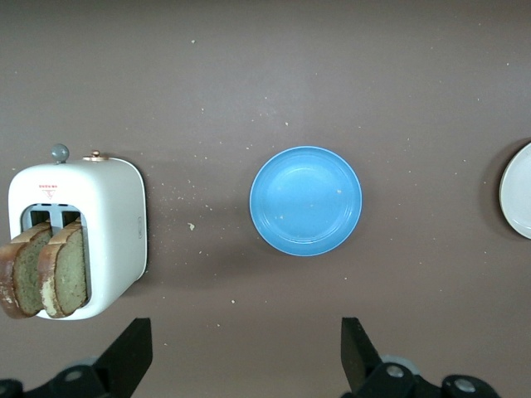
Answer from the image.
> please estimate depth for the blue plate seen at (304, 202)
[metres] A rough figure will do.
About 0.59 metres
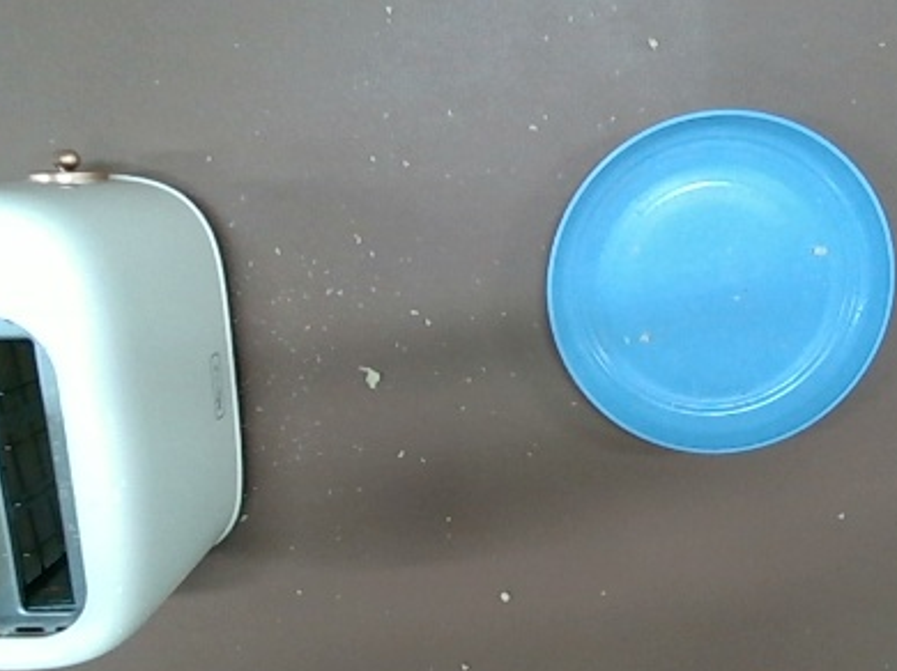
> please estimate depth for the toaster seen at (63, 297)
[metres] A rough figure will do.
About 0.37 metres
